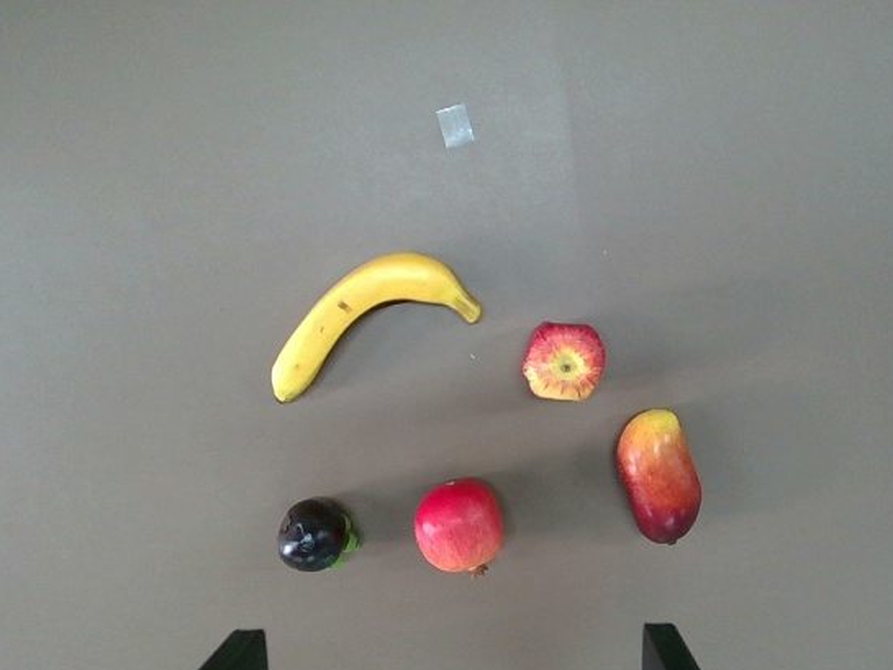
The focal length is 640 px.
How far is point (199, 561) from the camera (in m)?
0.603
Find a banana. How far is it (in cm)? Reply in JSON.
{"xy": [351, 295], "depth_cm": 50.9}
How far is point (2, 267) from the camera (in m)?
0.532
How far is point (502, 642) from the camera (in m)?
0.631
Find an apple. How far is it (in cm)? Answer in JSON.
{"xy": [562, 361], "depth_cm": 50.2}
